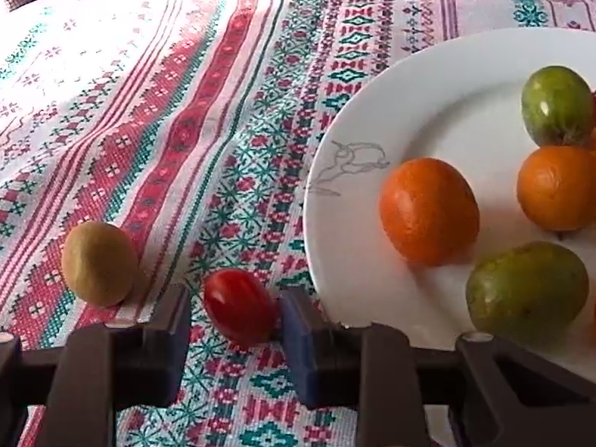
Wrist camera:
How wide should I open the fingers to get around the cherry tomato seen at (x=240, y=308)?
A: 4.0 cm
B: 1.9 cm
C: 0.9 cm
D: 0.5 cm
B: 1.9 cm
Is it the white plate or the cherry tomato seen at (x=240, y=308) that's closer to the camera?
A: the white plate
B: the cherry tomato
B: the cherry tomato
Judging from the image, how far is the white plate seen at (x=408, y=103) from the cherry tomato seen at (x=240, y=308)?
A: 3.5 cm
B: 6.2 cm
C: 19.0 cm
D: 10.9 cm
D: 10.9 cm
